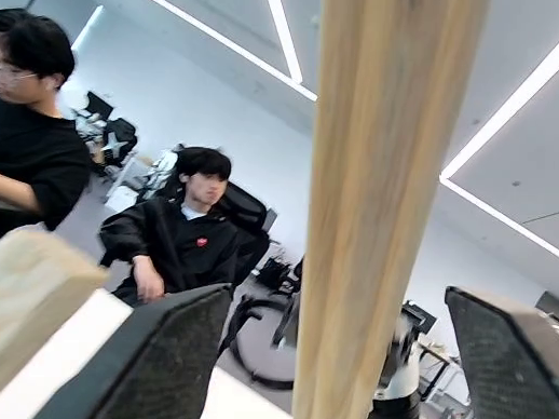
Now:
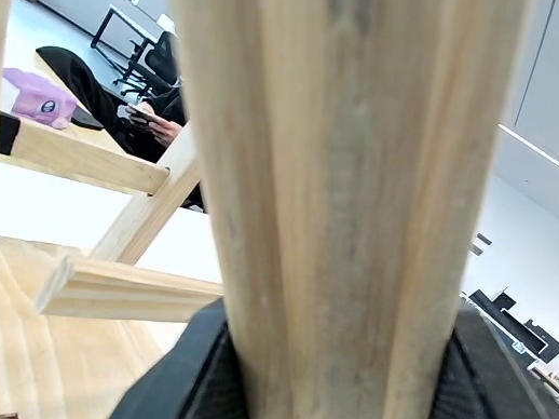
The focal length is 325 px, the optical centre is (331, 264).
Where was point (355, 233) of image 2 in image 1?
moved
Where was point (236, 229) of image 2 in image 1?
moved
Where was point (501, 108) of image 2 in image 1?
moved
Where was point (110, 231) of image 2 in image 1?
out of view
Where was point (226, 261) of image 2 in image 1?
moved
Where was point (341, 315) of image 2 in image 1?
moved
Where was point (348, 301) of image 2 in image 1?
moved
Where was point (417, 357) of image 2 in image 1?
moved
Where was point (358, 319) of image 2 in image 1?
moved
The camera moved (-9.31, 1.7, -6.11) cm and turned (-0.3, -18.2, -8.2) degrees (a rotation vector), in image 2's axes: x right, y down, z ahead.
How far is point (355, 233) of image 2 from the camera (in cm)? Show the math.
Same point in image 1: it moved, so can't triangulate
Depth: about 5.6 cm
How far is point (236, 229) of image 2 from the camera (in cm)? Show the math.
Same point in image 1: it moved, so can't triangulate
Depth: about 5.8 cm
